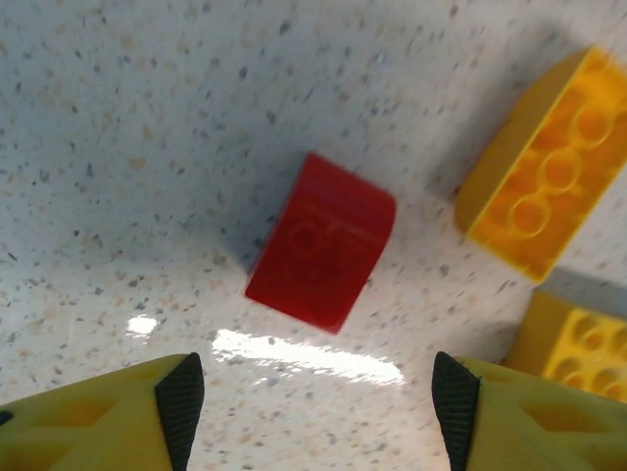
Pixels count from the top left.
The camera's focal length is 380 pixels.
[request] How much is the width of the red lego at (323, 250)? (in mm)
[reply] 31
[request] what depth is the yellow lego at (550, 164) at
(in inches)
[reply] 4.4
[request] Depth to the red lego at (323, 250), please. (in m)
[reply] 0.111
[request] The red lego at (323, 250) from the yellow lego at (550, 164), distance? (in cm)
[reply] 7.2
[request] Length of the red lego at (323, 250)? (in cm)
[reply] 4.8
